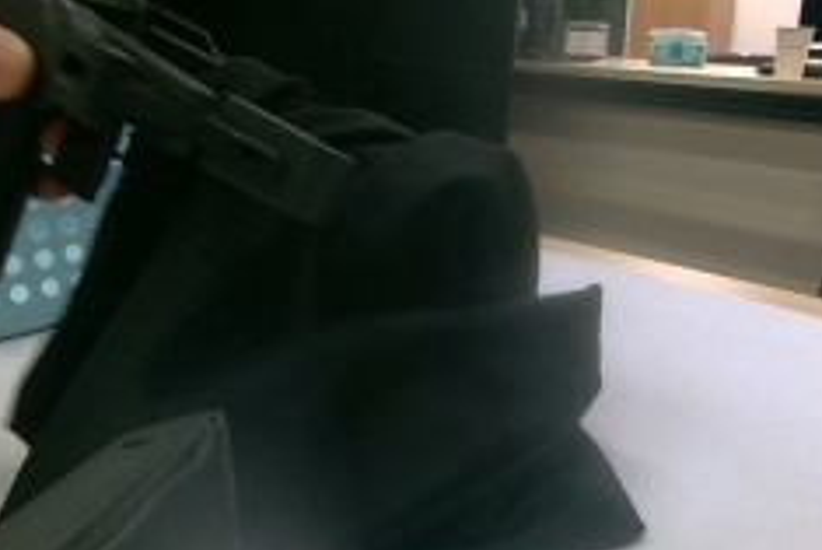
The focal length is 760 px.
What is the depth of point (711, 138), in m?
1.535
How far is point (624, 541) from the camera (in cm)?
25.8
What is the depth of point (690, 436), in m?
0.325
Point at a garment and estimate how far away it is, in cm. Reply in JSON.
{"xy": [365, 334], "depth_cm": 24.2}
